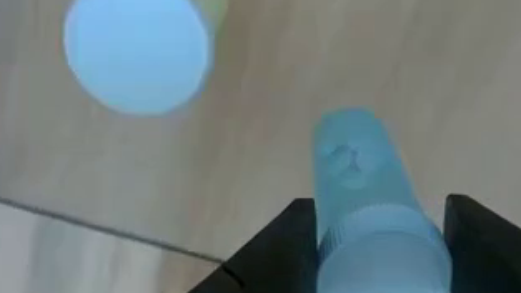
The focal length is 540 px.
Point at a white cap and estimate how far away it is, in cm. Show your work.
Position in the image: (138, 42)
Opposite edges: (71, 10), (205, 77)
Span in the image = sqrt((205 - 71)^2 + (77 - 10)^2) = 150 px
True span: about 2.6 cm
Depth = focal length * true span / span in the image = 540 * 2.6 / 150 = 9.4 cm
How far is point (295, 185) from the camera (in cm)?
18.0
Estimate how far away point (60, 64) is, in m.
0.159
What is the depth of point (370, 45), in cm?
16.4
